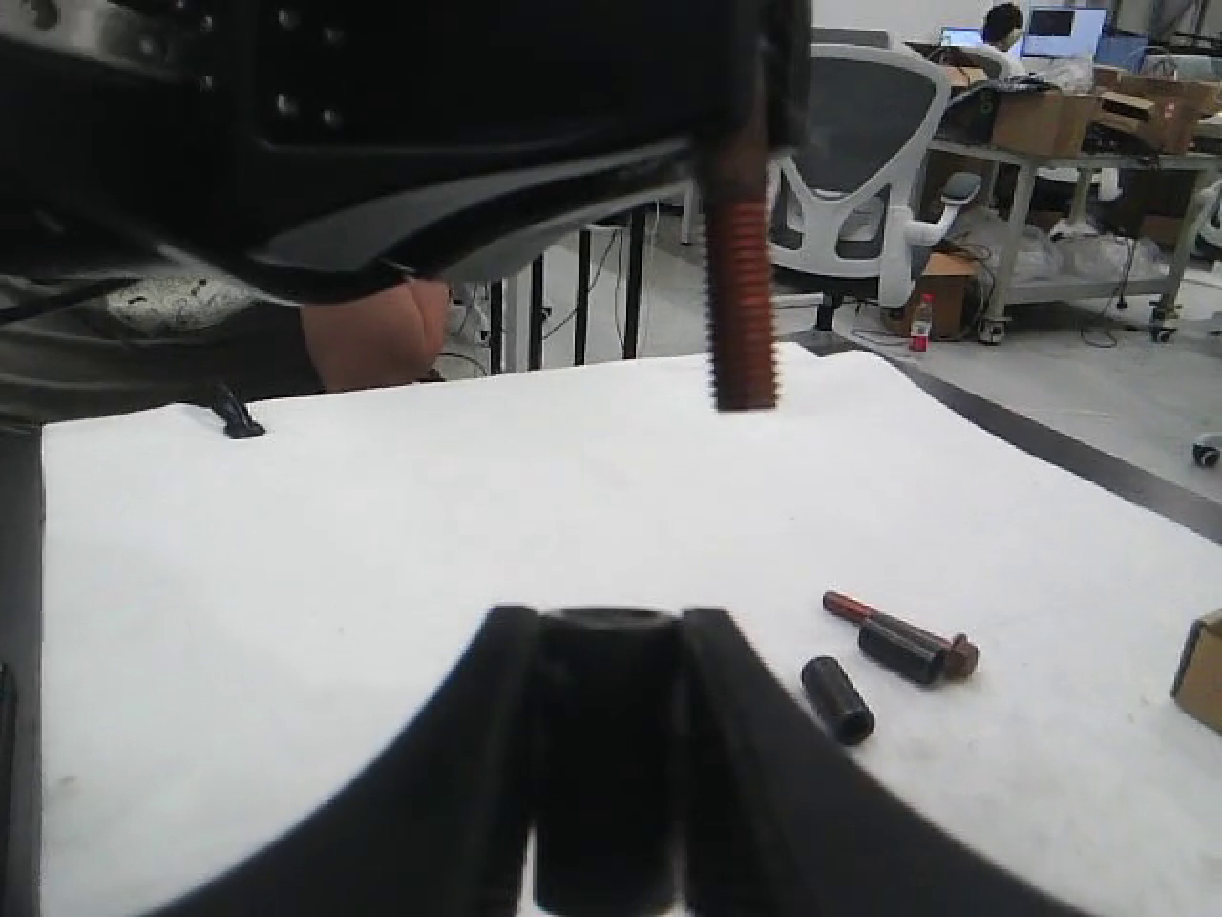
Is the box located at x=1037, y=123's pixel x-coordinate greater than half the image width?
yes
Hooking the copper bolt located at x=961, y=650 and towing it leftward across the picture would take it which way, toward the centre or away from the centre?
toward the centre
